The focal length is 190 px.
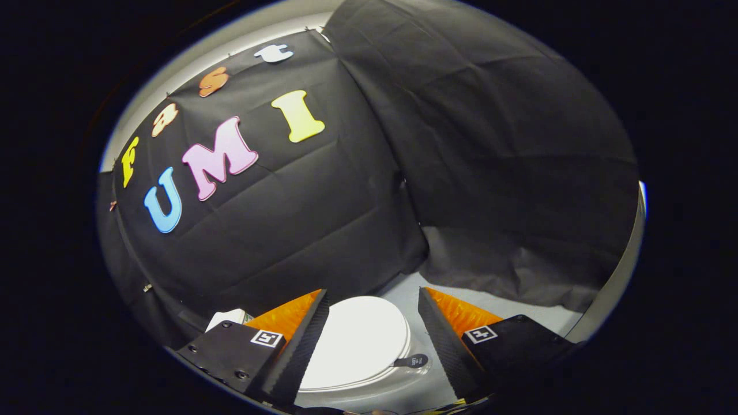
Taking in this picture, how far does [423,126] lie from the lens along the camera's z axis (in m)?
0.623

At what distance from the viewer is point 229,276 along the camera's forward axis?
68.4 centimetres

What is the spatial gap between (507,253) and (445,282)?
1.193ft

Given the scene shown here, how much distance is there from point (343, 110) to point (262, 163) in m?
0.449

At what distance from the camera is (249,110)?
591mm

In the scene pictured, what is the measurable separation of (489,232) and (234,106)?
1.325m

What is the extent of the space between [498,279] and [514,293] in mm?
118

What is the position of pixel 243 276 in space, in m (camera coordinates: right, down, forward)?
(-0.633, 0.342, 0.707)

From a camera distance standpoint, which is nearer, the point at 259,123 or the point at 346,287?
the point at 259,123

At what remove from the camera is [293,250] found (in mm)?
770

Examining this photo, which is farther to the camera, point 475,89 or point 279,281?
point 279,281

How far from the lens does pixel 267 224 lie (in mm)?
716

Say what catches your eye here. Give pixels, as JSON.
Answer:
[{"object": "white block", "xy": [228, 318]}, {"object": "white toilet lid", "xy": [357, 340]}]

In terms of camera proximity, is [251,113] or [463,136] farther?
[251,113]

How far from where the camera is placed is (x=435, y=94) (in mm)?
483

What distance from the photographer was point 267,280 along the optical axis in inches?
29.46

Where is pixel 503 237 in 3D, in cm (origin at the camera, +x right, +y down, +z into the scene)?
(51.7, 10.3, 62.8)

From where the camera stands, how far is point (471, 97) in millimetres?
396
